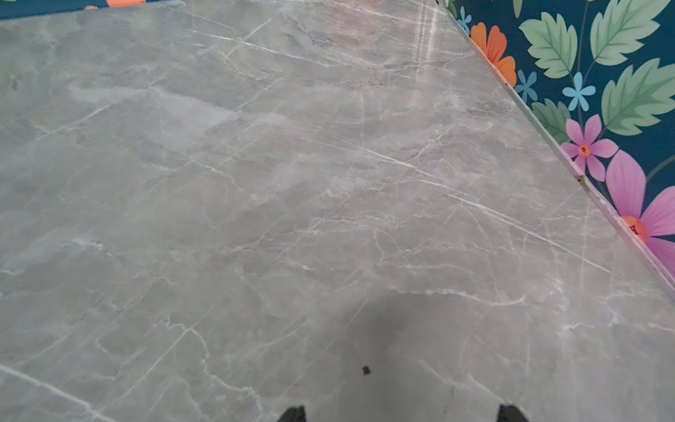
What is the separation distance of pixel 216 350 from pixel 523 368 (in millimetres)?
166

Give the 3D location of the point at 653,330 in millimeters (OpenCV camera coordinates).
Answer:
(193, 69, 169)

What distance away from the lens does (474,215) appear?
21.9cm

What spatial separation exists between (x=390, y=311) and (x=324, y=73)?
20.4 centimetres

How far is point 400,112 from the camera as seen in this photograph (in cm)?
27.4

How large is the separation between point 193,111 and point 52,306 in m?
0.147

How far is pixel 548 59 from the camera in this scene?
0.308 metres

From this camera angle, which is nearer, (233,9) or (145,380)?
(145,380)

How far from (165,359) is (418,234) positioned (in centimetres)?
15.4

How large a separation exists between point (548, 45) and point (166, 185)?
35.1 centimetres

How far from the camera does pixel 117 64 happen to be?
31.2 cm

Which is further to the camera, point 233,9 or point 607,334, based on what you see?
point 233,9

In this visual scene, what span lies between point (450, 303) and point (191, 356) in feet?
0.469

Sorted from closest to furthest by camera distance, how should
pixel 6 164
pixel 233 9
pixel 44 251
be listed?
1. pixel 44 251
2. pixel 6 164
3. pixel 233 9

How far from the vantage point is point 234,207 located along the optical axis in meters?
0.232

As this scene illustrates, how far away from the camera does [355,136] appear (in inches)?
10.27

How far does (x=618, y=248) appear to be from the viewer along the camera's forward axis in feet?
0.656

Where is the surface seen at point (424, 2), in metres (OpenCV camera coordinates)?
(0.097, -0.213, 0.365)

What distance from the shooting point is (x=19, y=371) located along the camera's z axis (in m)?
0.188

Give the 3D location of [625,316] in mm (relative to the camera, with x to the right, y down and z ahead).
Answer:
(179, 61, 175)

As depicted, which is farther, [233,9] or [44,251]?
[233,9]

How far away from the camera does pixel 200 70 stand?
306 mm

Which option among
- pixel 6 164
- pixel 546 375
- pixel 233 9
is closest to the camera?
pixel 546 375
